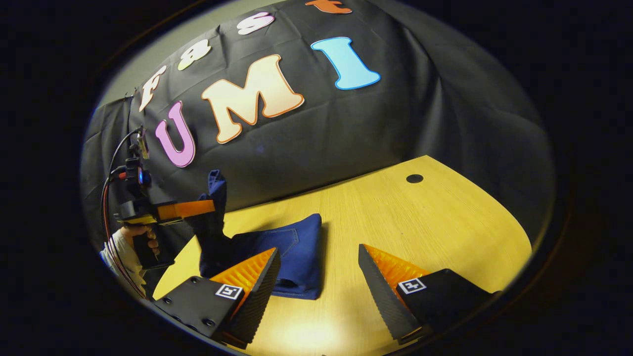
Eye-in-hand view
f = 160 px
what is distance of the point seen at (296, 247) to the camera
~30.3 centimetres

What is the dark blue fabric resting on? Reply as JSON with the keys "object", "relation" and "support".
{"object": "dark blue fabric", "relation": "on", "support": "wooden table"}

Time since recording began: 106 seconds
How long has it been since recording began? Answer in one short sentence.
It has been 106 seconds since recording began.

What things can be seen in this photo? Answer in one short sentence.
There is a wooden table, dark blue fabric, colourful letters on a black cloth backdrop, a gripper in front and another hand-held gripper on the left.

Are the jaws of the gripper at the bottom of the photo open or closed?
Open

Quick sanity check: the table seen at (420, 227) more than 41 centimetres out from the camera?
no

